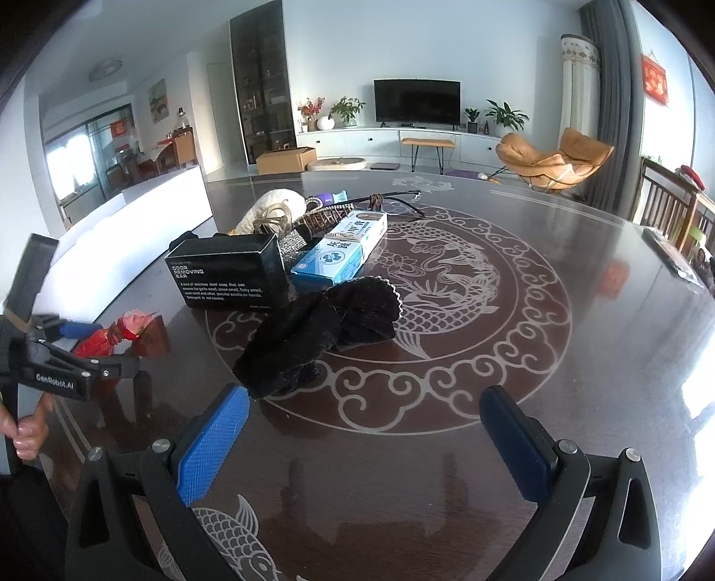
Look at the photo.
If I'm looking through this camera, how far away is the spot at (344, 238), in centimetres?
That's 25.2 cm.
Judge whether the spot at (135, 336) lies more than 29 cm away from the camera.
no
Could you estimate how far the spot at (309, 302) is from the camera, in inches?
The spot at (309, 302) sits about 5.5 in away.
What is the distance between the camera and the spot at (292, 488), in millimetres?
It's about 116 mm away.
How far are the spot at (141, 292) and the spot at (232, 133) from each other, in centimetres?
Straight line: 413.7 cm.
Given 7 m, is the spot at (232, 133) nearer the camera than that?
yes
